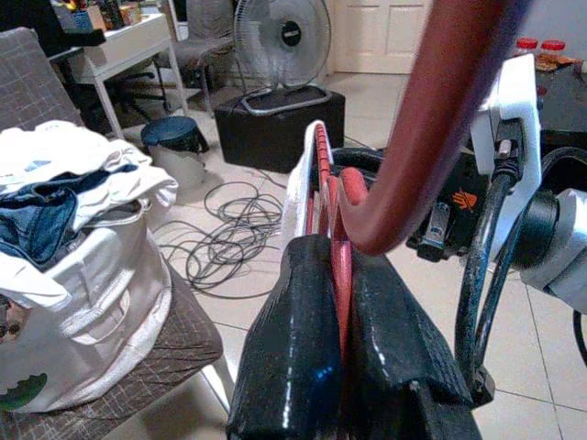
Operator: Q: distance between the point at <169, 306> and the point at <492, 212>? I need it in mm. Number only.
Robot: 707
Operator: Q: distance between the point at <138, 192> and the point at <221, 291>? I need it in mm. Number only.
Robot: 775
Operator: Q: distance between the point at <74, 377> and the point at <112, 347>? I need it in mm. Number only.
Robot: 62
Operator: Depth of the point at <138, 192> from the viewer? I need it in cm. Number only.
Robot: 52.6
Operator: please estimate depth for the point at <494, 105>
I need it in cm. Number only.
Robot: 14.6
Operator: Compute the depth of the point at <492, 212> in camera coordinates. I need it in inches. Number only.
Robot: 4.9
